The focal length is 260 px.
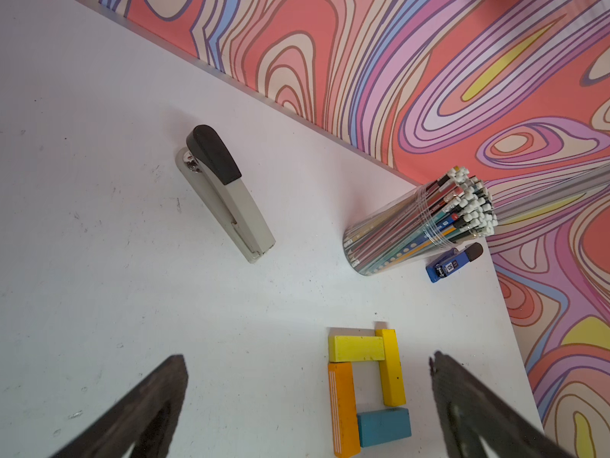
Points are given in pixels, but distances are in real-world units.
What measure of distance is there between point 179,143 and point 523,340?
878 millimetres

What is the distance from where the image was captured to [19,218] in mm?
210

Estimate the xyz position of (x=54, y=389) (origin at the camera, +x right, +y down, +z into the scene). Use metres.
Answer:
(-0.183, 0.109, 0.190)

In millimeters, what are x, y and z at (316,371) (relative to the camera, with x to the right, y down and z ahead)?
(14, 158, 308)

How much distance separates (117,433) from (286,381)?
0.247 metres

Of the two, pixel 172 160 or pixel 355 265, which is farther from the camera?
pixel 355 265

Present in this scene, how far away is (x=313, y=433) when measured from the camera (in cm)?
28.0

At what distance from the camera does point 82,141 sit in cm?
25.3

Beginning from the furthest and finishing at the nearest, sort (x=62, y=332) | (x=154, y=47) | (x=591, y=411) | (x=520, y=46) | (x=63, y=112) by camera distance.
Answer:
(x=591, y=411)
(x=520, y=46)
(x=154, y=47)
(x=63, y=112)
(x=62, y=332)

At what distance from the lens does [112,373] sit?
0.689 ft

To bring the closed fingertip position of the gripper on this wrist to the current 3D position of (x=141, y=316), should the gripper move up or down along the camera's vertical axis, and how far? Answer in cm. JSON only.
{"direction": "down", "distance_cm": 2.5}

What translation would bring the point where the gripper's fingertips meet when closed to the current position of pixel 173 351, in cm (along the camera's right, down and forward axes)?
(-12.1, 5.6, 14.1)

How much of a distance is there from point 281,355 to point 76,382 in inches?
6.93

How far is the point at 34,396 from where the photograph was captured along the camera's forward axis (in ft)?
0.603

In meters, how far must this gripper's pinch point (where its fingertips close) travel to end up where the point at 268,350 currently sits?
0.208

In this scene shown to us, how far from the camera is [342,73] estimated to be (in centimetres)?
41.2

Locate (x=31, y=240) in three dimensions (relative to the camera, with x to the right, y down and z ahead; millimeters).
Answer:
(-221, 8, 210)

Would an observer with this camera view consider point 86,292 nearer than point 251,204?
Yes

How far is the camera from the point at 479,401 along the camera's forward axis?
0.071 meters

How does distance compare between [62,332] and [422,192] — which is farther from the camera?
[422,192]

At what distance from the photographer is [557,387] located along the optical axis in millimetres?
589

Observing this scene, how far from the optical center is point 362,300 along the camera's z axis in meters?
0.386

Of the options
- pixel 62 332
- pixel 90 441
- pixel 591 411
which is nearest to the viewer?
pixel 90 441

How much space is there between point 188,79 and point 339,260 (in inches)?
12.49

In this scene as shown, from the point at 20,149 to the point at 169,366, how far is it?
267mm

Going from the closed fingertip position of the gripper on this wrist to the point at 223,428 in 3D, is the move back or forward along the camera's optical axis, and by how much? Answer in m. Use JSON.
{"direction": "forward", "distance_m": 0.143}

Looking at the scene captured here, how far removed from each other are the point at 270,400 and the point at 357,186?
34.1 cm
